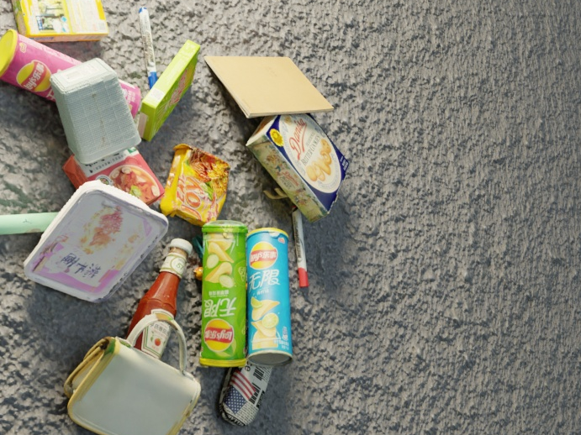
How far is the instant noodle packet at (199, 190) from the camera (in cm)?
123.2
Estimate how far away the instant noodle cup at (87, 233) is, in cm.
103.7
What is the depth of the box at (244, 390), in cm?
121.5
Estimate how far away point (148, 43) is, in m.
1.241
